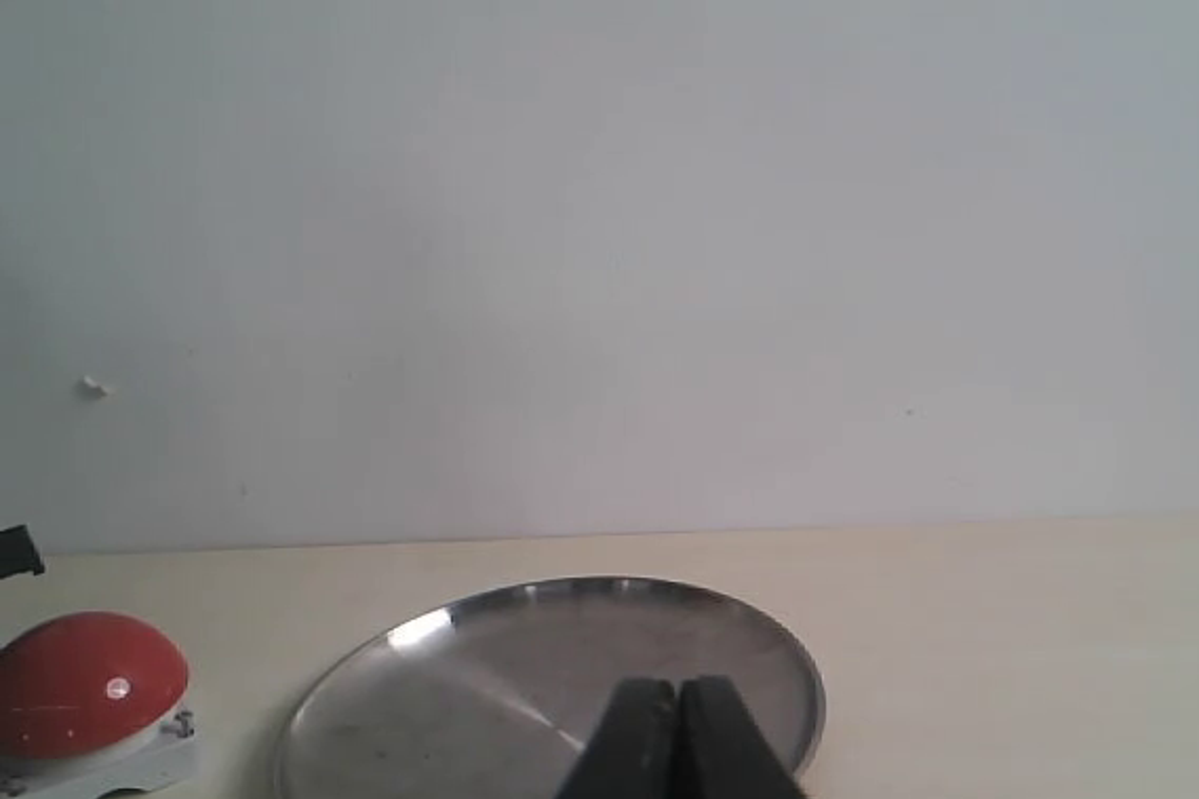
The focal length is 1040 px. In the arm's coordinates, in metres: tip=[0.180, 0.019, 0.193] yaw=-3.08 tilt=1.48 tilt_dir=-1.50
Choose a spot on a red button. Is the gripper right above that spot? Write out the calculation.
Red button: at (85, 707)
Going straight down, the gripper lands: below the picture
Error right in the picture ≈ -0.265 m
Error up in the picture ≈ 0.269 m
Picture right, in the arm's axes = (cos(yaw), sin(yaw)) = (cos(-3.08), sin(-3.08)) = (-0.998, -0.062)
Picture up, in the arm's axes = (-sin(yaw), cos(yaw)) = (0.062, -0.998)
Move = error right · picture right + error up · picture up = -0.265 · (-0.998, -0.062) + 0.269 · (0.062, -0.998) = (0.281, -0.252) m
Target = tip + move = (0.180, 0.019) + (0.281, -0.252) = (0.461, -0.233) m
Distance to move = √(0.281² + (-0.252)²) = 0.377 m
Lined up (within 0.02 m)? 0.377 ≥ 0.02, so no
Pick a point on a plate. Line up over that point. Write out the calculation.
Plate: at (529, 719)
Going straight down, the gripper lands: below the picture
Error right in the picture ≈ -0.087 m
Error up in the picture ≈ 0.308 m
Picture right, in the arm's axes = (cos(yaw), sin(yaw)) = (cos(-3.08), sin(-3.08)) = (-0.998, -0.062)
Picture up, in the arm's axes = (-sin(yaw), cos(yaw)) = (0.062, -0.998)
Move = error right · picture right + error up · picture up = -0.087 · (-0.998, -0.062) + 0.308 · (0.062, -0.998) = (0.106, -0.302) m
Target = tip + move = (0.180, 0.019) + (0.106, -0.302) = (0.286, -0.283) m
Distance to move = √(0.106² + (-0.302)²) = 0.320 m
Lined up to begin with (within 0.02 m)? 0.320 ≥ 0.02, so no
